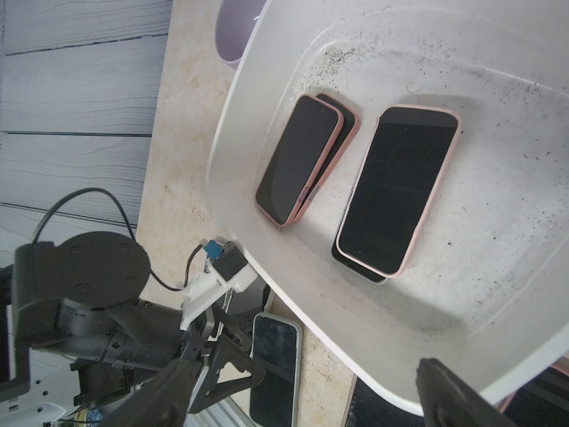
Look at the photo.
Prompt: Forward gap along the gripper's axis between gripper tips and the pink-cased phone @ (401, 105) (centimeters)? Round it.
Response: 20 centimeters.

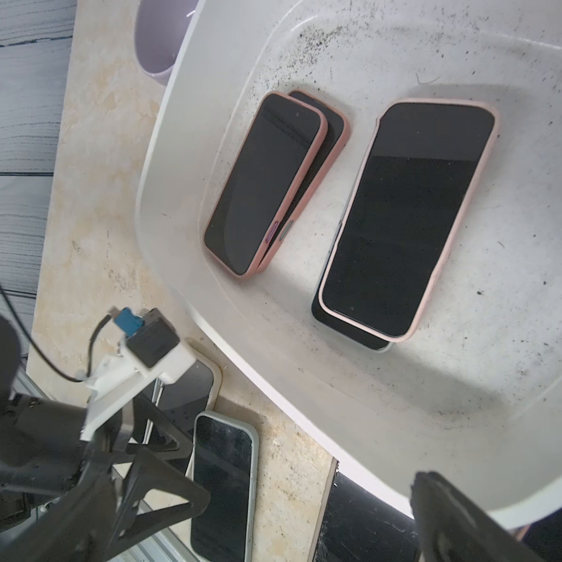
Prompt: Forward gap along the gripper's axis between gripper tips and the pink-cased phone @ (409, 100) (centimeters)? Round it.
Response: 20 centimeters.

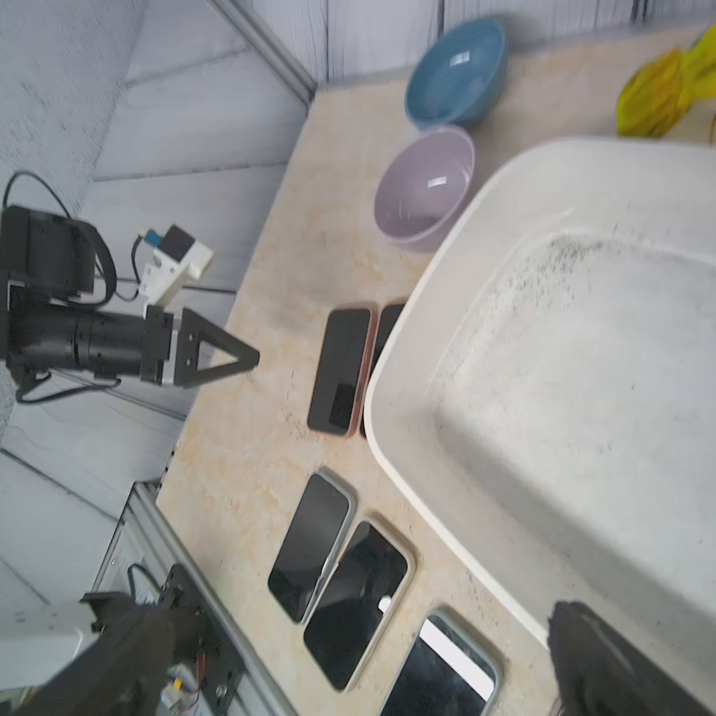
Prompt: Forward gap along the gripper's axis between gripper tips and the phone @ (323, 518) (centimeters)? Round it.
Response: 27 centimeters.

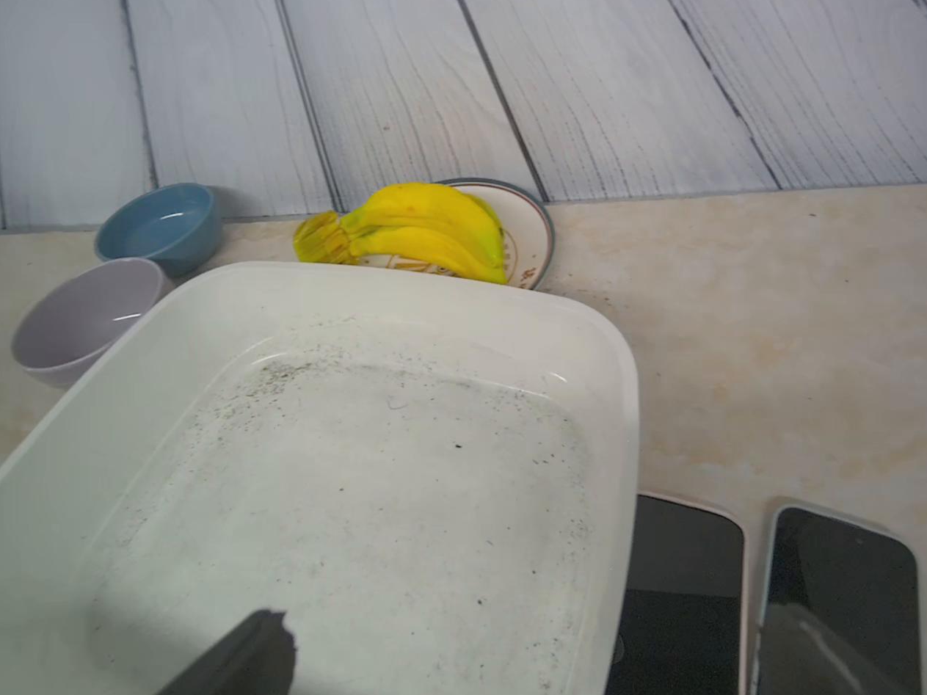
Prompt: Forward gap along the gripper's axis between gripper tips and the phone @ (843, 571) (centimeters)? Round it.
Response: 12 centimeters.

